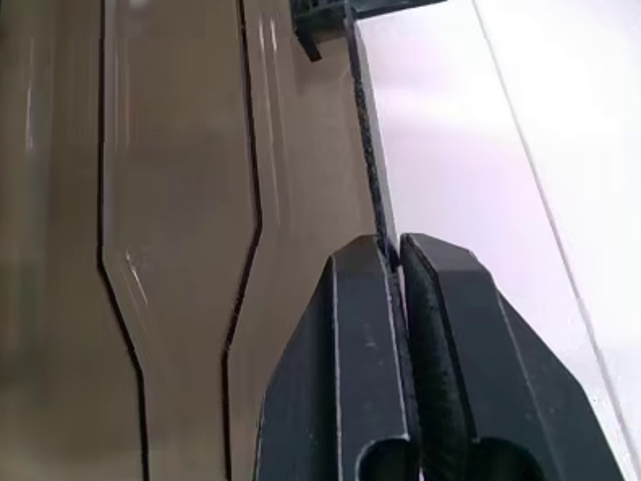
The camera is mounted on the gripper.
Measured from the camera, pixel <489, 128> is 27 centimetres away.
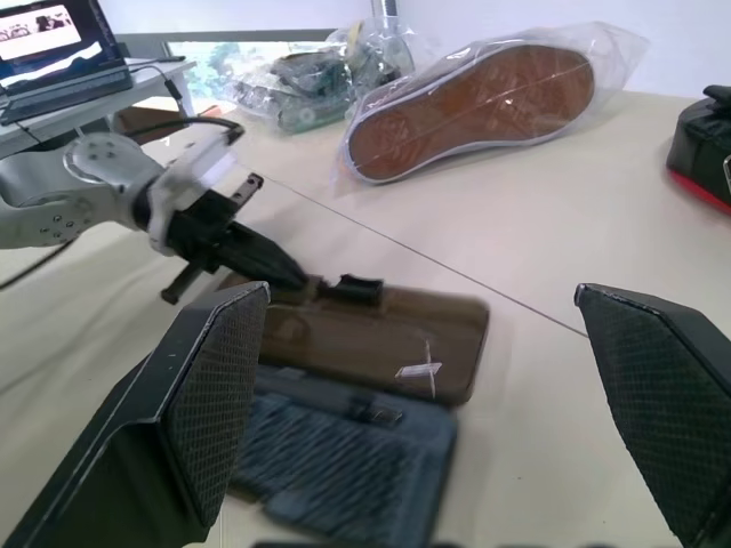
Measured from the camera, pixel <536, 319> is 29 centimetres away.
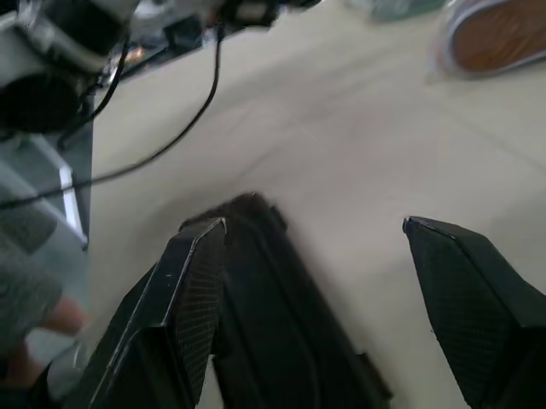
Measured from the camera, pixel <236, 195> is 33 centimetres away.
